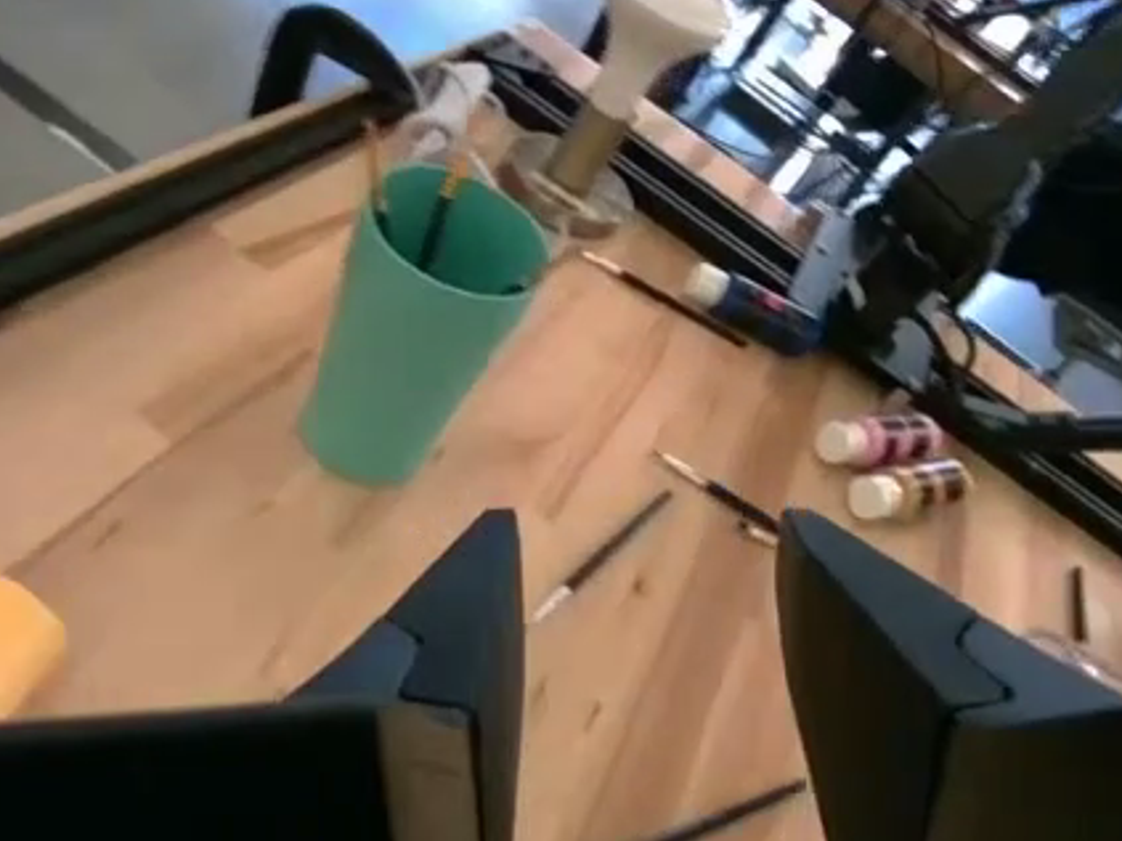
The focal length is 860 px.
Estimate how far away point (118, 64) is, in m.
1.766
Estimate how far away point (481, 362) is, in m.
0.346
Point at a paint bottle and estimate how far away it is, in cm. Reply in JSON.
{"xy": [728, 295], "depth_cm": 60.6}
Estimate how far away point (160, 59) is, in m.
1.842
